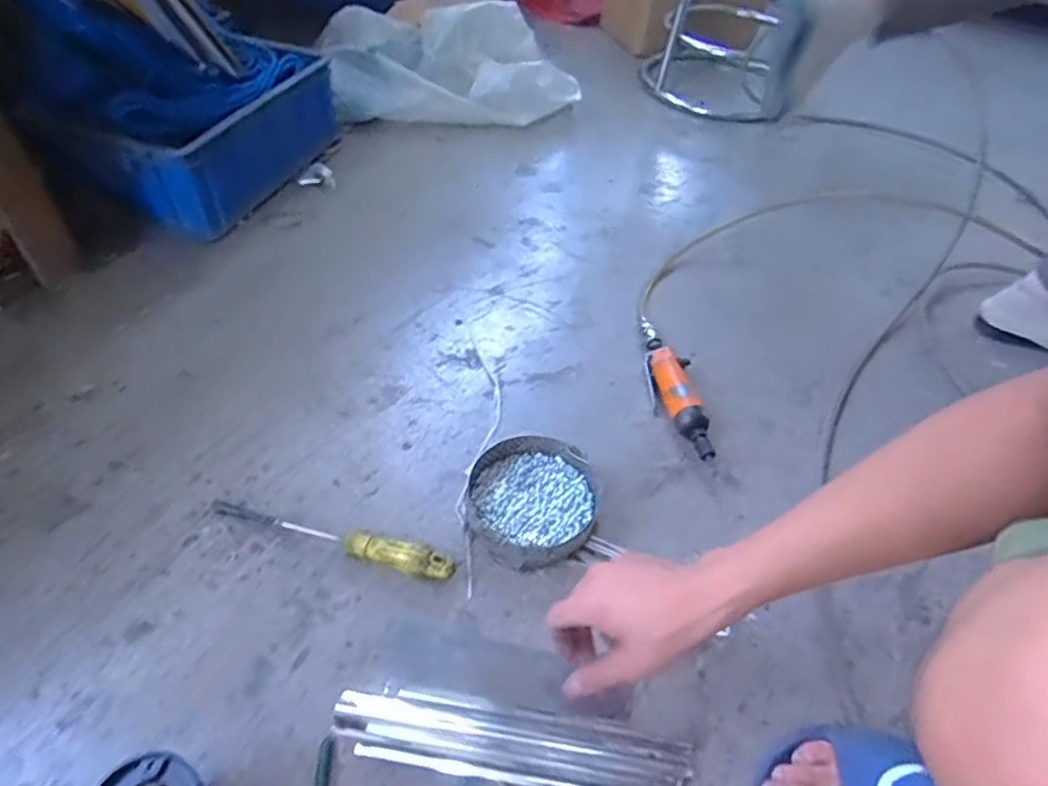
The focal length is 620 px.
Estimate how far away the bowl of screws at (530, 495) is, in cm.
66.8
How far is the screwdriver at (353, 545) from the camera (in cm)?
61.8
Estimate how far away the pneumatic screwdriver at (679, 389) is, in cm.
79.0
